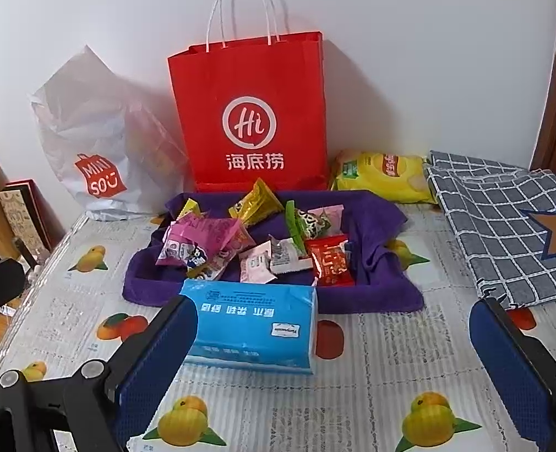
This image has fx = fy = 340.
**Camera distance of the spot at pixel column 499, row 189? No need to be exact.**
51cm.

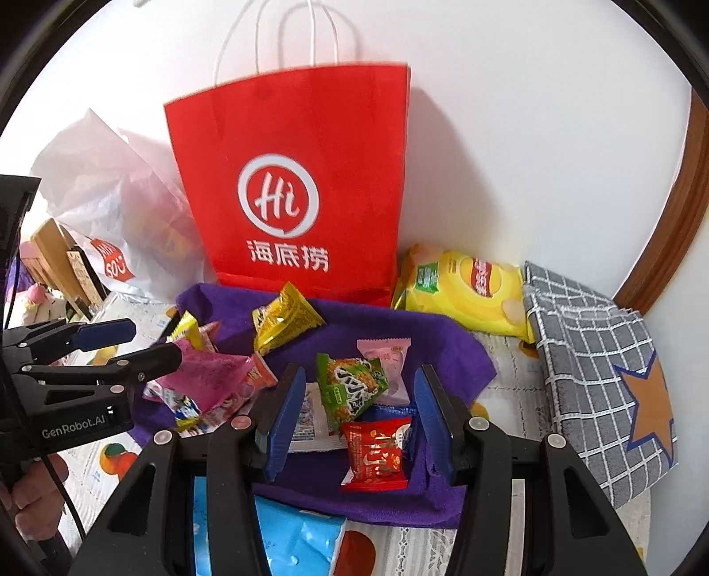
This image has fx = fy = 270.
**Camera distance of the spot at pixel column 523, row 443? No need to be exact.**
7cm.

